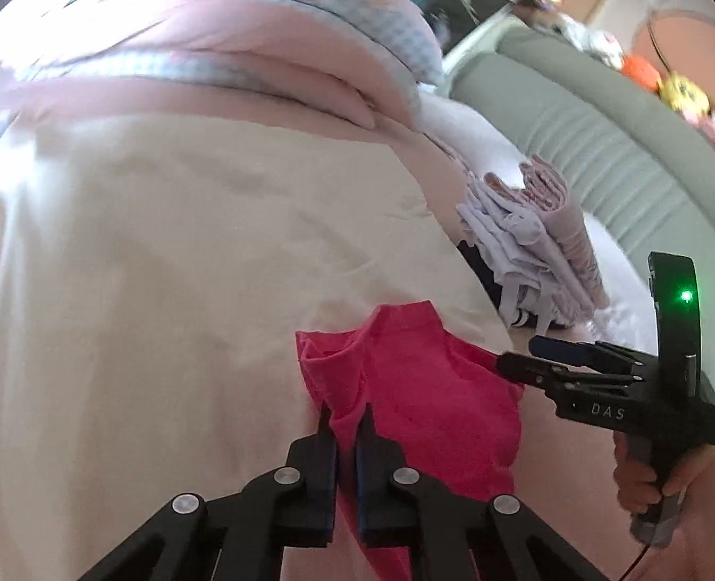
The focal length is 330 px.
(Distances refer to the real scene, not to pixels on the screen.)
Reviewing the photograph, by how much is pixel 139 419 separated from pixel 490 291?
1.014 ft

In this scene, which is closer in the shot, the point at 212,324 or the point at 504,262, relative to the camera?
the point at 212,324

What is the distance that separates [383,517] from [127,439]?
11.6 centimetres

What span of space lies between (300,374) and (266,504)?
107mm

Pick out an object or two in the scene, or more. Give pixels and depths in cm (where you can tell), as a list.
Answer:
- cream cloth [162,281]: 16.6 cm
- green padded headboard [615,165]
- red garment [418,388]: 16.6 cm

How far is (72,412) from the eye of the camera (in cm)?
9.8

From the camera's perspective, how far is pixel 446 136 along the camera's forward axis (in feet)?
2.29

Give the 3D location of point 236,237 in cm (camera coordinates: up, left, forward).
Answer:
(3.8, 8.3, 21.4)

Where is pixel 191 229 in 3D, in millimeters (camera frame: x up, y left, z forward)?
(44, 113, 202)

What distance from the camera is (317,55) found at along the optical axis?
1.489ft

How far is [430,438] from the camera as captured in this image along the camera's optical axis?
0.15 metres

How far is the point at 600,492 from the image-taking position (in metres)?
0.21

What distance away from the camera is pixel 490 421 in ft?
0.53

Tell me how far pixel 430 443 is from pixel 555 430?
0.582 feet

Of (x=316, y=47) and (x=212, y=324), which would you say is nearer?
(x=212, y=324)

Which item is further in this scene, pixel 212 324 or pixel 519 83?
pixel 519 83

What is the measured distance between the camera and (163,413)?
4.84 inches

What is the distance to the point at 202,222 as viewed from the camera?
0.21 meters
